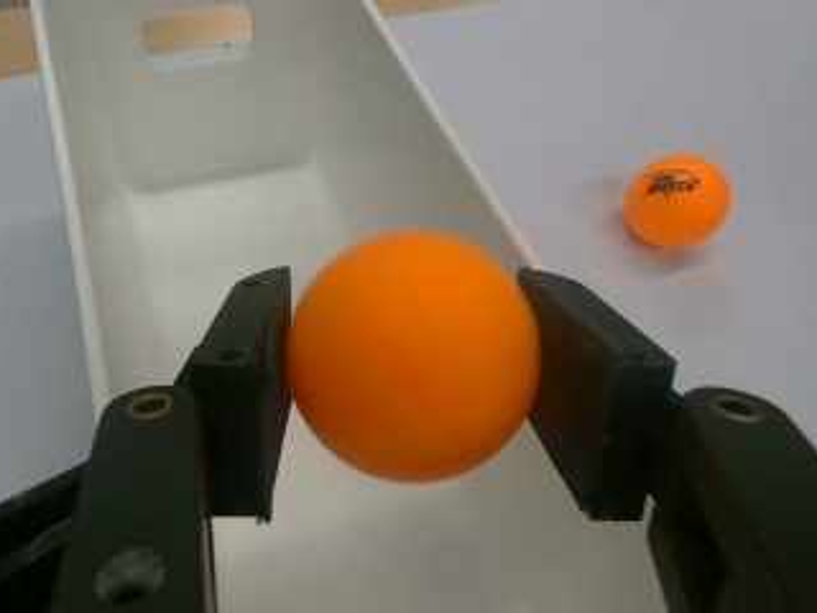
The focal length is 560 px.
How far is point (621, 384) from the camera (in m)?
0.072
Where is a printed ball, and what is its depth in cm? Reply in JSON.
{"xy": [677, 200], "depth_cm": 22.7}
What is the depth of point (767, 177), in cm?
28.6
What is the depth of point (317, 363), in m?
0.084
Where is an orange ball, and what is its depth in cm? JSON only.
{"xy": [414, 351], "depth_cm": 7.9}
